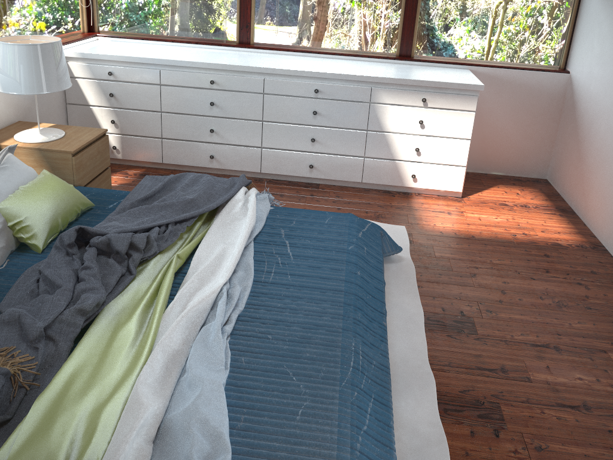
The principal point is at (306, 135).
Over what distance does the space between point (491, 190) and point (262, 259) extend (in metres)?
2.37

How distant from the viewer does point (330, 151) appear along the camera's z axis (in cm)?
391

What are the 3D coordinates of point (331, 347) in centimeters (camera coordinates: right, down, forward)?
(9, 77, 190)

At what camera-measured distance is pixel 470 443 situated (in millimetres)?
1904

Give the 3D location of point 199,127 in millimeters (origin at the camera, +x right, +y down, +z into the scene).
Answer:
(-815, -55, 3960)

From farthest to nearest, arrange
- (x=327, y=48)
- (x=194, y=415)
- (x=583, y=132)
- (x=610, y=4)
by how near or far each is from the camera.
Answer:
(x=327, y=48), (x=583, y=132), (x=610, y=4), (x=194, y=415)

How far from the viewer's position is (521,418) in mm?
2026

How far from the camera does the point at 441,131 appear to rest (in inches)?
149

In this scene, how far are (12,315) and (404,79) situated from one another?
9.02 ft

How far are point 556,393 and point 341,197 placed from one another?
1944 mm

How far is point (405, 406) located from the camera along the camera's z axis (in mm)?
2016

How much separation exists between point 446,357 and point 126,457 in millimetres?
1464

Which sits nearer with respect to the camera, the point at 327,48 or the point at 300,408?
the point at 300,408

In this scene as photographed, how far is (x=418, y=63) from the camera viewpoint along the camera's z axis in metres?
4.23

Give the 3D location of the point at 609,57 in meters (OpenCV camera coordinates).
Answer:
(2.05, -0.53, 3.53)

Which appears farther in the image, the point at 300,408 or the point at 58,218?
the point at 58,218

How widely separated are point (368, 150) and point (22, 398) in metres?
2.75

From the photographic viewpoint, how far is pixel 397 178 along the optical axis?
3.93m

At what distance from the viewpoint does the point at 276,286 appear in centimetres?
223

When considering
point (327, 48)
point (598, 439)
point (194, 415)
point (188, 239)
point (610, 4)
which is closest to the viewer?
point (194, 415)

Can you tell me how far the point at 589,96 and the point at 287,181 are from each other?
2.30 metres

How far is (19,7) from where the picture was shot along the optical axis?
359cm

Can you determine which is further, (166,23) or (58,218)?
(166,23)
